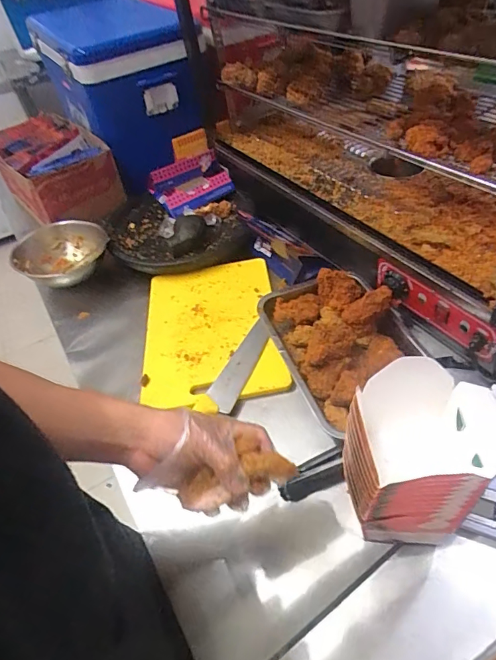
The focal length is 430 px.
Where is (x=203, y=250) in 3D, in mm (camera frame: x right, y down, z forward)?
(-96, -178, 956)

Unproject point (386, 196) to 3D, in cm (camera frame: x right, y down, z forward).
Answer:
(27.3, -26.3, 82.1)

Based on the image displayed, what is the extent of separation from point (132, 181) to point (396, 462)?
90.2 cm

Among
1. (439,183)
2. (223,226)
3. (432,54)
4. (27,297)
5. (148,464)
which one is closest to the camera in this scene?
(148,464)

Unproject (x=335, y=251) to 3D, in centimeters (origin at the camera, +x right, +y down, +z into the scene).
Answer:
(17.6, -15.8, 85.0)

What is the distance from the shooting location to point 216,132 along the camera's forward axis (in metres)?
1.039

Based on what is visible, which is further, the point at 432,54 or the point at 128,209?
the point at 128,209

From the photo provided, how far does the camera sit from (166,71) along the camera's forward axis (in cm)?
95.2

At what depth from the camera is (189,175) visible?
1.057 meters

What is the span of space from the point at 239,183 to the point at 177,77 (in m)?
0.275

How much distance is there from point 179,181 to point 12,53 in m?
1.588

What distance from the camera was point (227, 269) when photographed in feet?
3.041

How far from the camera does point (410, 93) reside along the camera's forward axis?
837 mm

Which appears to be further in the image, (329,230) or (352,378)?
(329,230)

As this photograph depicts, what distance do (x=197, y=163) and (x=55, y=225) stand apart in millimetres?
361

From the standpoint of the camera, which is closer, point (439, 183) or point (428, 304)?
point (428, 304)

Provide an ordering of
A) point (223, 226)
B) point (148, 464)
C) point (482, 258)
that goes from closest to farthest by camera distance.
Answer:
point (148, 464) → point (482, 258) → point (223, 226)

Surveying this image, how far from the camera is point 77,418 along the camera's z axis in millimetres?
444

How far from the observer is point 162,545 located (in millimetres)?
686

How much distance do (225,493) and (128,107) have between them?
90.9 cm

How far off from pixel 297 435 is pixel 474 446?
0.870ft

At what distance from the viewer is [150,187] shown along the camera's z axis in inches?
42.51

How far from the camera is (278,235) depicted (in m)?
0.886
